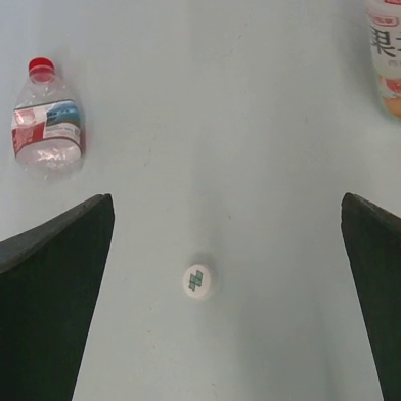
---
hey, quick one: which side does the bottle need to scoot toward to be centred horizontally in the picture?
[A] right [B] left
[A] right

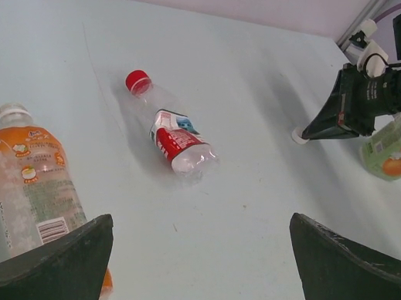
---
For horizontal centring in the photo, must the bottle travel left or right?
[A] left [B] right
[B] right

